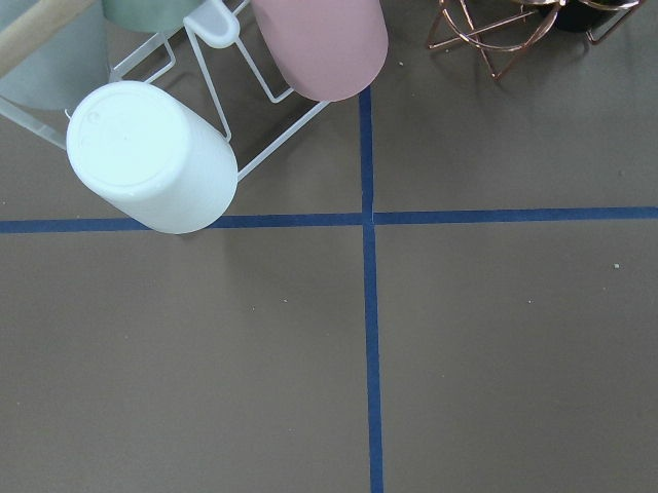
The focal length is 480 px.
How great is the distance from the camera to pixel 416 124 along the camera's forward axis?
1.262 feet

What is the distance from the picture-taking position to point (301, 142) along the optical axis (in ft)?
1.26

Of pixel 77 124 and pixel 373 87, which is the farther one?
pixel 373 87

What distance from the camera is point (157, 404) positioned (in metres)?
0.37

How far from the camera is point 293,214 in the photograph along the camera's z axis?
379 mm

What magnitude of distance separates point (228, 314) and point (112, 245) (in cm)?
10.6

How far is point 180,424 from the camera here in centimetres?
36.6

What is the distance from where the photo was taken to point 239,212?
378 millimetres

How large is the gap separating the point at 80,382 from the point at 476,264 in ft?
1.05

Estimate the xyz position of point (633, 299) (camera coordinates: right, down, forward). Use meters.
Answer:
(0.240, 0.040, 0.377)

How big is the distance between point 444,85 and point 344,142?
0.09 meters

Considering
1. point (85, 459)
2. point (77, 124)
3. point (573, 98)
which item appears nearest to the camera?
point (77, 124)

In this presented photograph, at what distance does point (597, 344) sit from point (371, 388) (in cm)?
18.1

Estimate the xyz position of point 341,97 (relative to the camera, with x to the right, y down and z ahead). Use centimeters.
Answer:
(0.8, -10.2, 32.0)

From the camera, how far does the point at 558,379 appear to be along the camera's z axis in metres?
0.37

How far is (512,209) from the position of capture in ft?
1.25

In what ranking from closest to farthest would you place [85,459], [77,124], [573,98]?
[77,124]
[85,459]
[573,98]

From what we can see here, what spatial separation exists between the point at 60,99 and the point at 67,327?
176 millimetres

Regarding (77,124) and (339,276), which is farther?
(339,276)

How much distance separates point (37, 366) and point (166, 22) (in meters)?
0.27

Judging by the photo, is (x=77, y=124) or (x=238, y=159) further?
(x=238, y=159)

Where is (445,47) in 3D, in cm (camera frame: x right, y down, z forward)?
(9.5, -16.4, 38.9)

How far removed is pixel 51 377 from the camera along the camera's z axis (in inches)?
14.47
